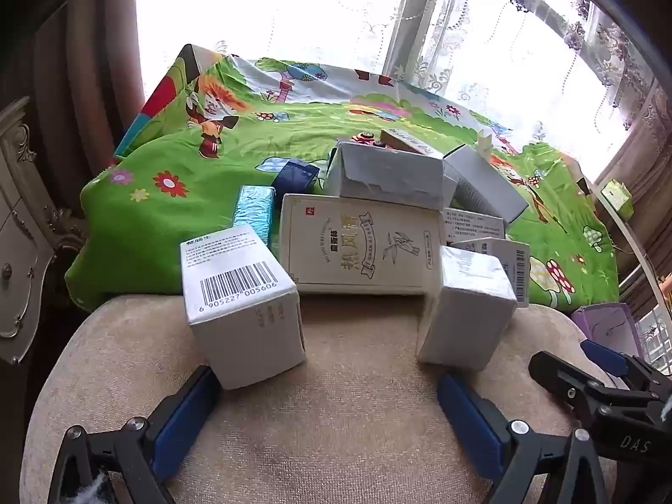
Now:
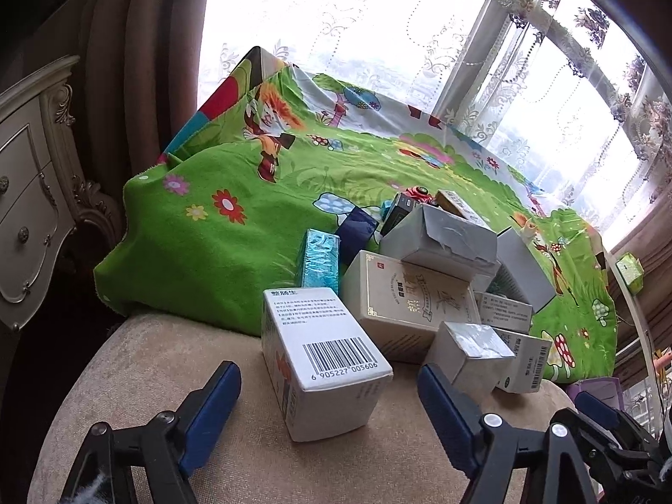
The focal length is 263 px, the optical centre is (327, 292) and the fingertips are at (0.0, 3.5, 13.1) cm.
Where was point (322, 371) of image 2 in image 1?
[212, 301]
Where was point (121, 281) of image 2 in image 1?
[86, 278]
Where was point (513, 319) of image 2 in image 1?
[481, 233]
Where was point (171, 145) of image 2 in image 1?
[118, 148]
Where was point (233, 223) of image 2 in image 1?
[175, 197]
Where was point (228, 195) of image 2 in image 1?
[168, 175]
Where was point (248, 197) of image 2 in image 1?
[189, 174]
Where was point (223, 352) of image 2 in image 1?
[167, 312]
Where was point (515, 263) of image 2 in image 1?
[476, 177]
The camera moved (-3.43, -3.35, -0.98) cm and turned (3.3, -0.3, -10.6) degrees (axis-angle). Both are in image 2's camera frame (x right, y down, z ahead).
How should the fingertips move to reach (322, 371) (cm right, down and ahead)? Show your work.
In image 1: (212, 301)
Lens distortion: small
Without the rotation = (212, 301) rotated by (-3.3, 0.3, 10.6) degrees = (212, 295)
Parallax in x = 212 - 322 = -110 px
Pixels from centre = 212 - 327 = -115 px
Depth = (focal length * move right - pixels from centre * move ahead) / parallax = (263 * (-3.43) - (-115) * (-0.98)) / (-110) = (-902.09 - 112.7) / (-110) = -1014.79 / (-110) = 9.2 cm
Right of the camera = (x - centre x) * depth / focal length = (322 - 327) * 9.2 / 263 = -0.2 cm
Down from the camera = (y - centre y) * depth / focal length = (371 - 292) * 9.2 / 263 = 2.8 cm
From the fingertips = (right, down, depth) - fingertips = (-0.2, 2.8, 9.2) - (0.0, 3.5, 13.1) = (-0.2, -0.7, -3.9) cm
If I closed now, would that point be between the fingertips? maybe
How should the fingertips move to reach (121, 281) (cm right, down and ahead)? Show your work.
In image 1: (86, 278)
Lens distortion: too large to triangulate
Depth by eye ~ 16.7 cm
Right of the camera ~ -17.0 cm
Down from the camera ~ -0.9 cm
From the fingertips = (right, down, depth) - fingertips = (-17.0, -0.9, 16.7) - (0.0, 3.5, 13.1) = (-17.0, -4.4, 3.6) cm
If I closed now, would that point be between the fingertips? no
